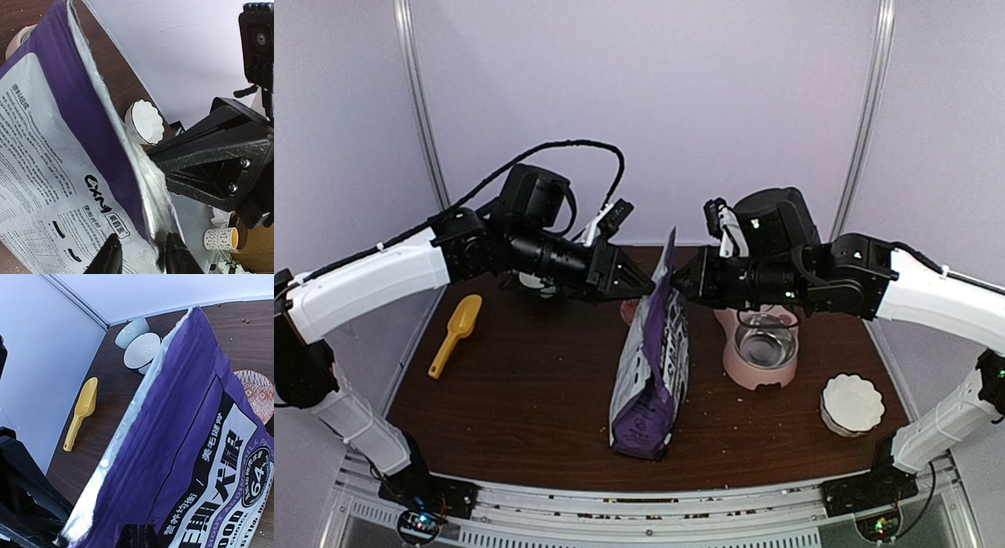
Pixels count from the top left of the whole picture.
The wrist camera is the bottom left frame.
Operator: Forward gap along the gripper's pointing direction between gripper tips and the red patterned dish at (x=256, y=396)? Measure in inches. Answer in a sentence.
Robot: Ignoring sideways offset, the red patterned dish at (x=256, y=396) is ahead of the fingertips along the gripper's pointing direction by 11 inches.
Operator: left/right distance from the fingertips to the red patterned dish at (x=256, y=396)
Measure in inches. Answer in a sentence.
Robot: Measured left/right from the fingertips, the red patterned dish at (x=256, y=396) sits 9 inches right.
